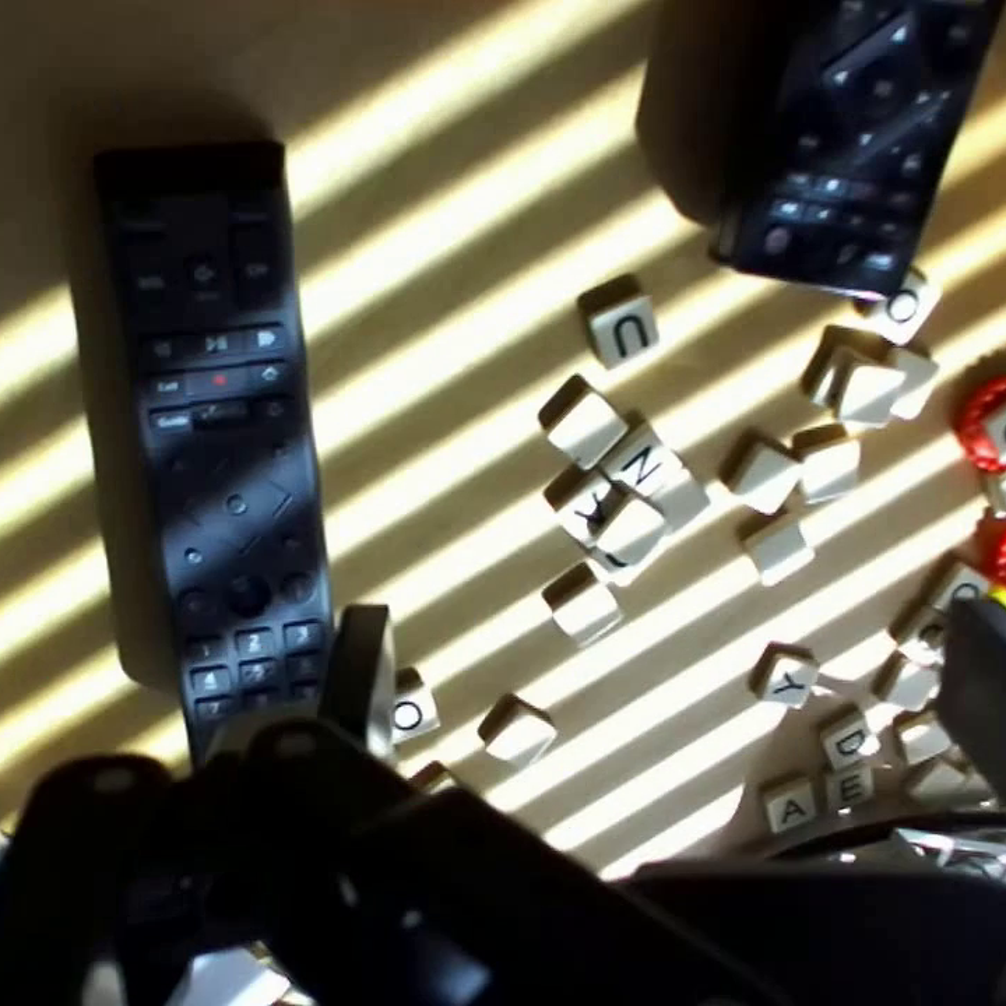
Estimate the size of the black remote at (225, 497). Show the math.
True size ≈ 15.1 cm
Edge pixels: (188, 149), (248, 710)
Apparent size = √((248 − 188)² + (710 − 149)²) = 564 px
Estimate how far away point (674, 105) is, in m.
0.273
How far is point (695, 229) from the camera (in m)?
0.289
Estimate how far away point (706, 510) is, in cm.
33.0
